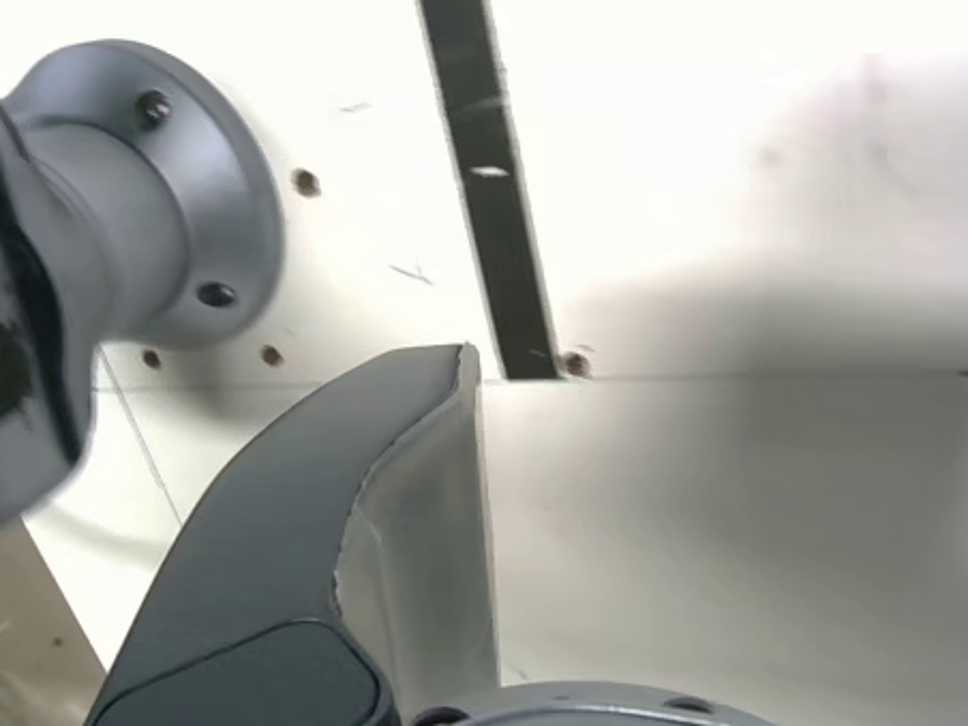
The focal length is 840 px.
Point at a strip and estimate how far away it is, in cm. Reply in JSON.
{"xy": [480, 155], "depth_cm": 24.2}
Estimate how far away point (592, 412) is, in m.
0.273
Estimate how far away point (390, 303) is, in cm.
27.9
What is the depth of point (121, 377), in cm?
34.4
